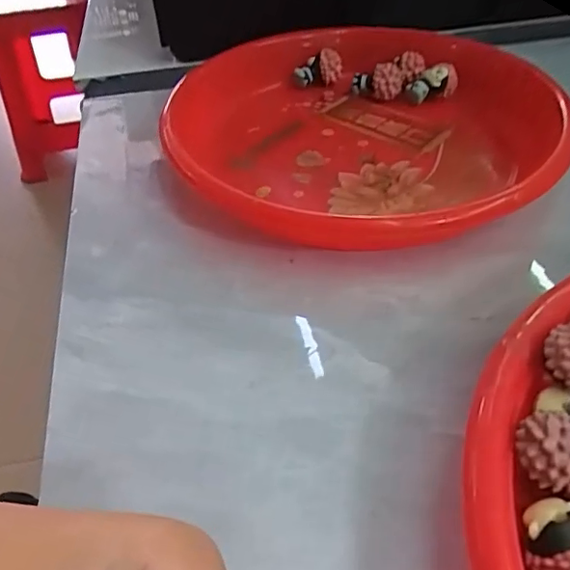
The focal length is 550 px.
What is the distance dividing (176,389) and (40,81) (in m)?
2.099

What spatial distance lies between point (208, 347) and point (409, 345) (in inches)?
2.94

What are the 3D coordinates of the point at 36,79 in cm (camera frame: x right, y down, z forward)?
(-88.2, -72.8, 194.7)

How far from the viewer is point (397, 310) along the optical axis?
21.8 cm

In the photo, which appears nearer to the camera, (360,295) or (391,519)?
(391,519)

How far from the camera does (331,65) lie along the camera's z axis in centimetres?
34.1

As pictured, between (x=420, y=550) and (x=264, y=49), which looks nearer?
(x=420, y=550)

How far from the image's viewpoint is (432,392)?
7.36 inches

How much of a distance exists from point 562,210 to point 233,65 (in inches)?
7.92

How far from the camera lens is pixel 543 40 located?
40.1 centimetres

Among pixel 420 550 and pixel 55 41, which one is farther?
pixel 55 41

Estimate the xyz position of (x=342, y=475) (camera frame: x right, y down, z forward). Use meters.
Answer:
(0.018, 0.059, 0.168)

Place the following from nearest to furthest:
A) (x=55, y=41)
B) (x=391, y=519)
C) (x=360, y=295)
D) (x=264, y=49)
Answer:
(x=391, y=519), (x=360, y=295), (x=264, y=49), (x=55, y=41)

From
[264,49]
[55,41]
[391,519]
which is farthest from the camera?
[55,41]

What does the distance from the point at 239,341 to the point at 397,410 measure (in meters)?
0.065

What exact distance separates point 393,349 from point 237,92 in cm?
22.1

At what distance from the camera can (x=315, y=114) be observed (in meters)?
0.331

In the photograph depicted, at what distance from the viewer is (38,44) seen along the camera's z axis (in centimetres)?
198.4

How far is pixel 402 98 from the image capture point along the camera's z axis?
1.082ft

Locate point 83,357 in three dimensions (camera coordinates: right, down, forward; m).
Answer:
(-0.076, 0.027, 0.205)

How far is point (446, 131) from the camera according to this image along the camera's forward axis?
1.001 ft

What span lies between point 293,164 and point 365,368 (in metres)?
0.129

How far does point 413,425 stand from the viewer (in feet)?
0.587
